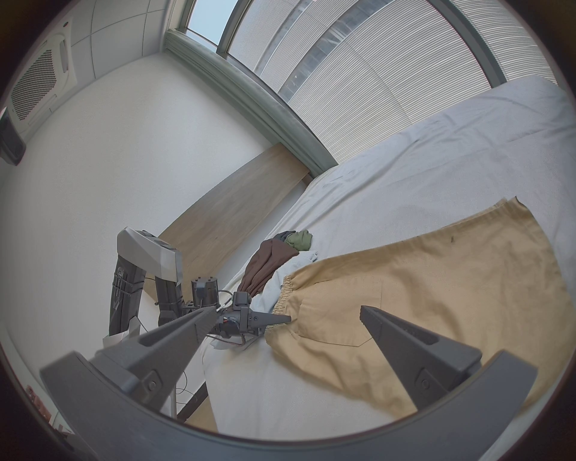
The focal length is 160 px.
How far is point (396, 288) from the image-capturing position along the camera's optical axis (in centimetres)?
20.1

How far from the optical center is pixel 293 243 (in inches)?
20.82

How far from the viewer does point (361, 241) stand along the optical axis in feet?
1.13

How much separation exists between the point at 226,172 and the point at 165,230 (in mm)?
588

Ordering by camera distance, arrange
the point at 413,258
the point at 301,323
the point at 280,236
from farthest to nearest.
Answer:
the point at 280,236 → the point at 301,323 → the point at 413,258

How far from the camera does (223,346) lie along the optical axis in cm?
33.6

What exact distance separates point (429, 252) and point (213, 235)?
97.8 centimetres

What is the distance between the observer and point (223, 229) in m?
0.94

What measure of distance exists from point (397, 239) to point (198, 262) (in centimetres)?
93.5

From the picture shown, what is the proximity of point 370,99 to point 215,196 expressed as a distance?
1218mm

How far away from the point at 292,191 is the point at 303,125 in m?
0.56

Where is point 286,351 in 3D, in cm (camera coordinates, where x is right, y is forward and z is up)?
(-0.1, 22.1, -20.0)

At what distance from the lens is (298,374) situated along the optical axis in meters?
0.20

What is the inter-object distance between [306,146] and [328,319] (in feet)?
4.19

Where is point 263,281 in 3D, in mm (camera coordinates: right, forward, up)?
(-74, 470, -156)

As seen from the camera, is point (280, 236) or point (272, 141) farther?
point (272, 141)

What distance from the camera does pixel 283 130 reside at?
3.794 feet

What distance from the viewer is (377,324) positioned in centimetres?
6.9

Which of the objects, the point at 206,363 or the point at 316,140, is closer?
the point at 206,363

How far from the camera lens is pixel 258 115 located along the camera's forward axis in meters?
1.14

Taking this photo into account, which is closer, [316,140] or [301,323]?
[301,323]

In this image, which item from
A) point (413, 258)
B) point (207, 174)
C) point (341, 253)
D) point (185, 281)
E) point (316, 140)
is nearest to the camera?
point (413, 258)

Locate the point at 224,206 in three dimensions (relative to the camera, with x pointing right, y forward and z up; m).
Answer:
(-0.410, 0.967, 0.160)
